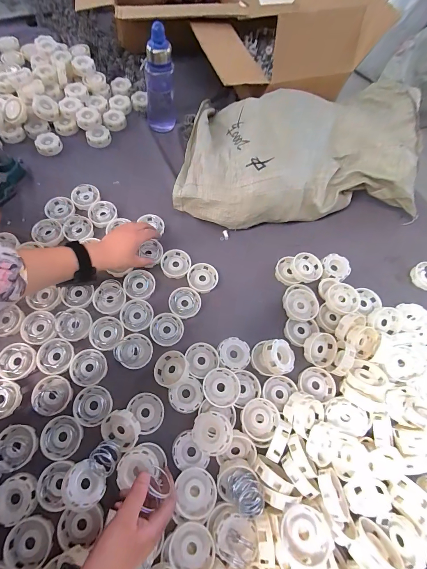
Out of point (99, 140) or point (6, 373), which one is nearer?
point (6, 373)

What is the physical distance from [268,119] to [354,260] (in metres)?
0.355

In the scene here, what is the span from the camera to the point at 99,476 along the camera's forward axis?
0.362 m

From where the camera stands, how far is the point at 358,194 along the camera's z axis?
0.675 metres

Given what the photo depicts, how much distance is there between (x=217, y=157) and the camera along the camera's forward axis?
0.575 meters

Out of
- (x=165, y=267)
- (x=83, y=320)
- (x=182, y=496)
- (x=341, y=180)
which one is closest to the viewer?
(x=182, y=496)

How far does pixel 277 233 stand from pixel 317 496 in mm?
471

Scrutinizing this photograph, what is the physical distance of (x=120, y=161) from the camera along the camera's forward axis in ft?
2.133

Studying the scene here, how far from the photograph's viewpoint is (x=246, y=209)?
0.541 meters

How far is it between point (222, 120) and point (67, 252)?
19.96 inches

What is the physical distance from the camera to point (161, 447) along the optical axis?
0.404 m

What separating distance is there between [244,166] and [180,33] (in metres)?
0.481

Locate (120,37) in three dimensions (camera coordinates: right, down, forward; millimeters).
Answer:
(-272, -708, 752)

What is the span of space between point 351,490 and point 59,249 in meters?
0.556

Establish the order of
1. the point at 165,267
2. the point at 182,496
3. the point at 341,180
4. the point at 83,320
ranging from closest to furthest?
the point at 182,496 → the point at 83,320 → the point at 165,267 → the point at 341,180

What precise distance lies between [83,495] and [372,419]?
0.450 metres

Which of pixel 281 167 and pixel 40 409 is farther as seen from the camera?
pixel 281 167

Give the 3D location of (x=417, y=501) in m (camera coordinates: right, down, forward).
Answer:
(0.280, 0.303, 0.394)

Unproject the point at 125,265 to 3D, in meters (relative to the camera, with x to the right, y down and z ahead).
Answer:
(-0.156, -0.032, 0.444)

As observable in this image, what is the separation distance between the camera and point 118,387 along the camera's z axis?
0.431 m

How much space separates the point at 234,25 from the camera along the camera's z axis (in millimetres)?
724

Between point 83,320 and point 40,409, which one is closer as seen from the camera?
point 40,409

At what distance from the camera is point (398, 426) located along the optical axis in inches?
17.77
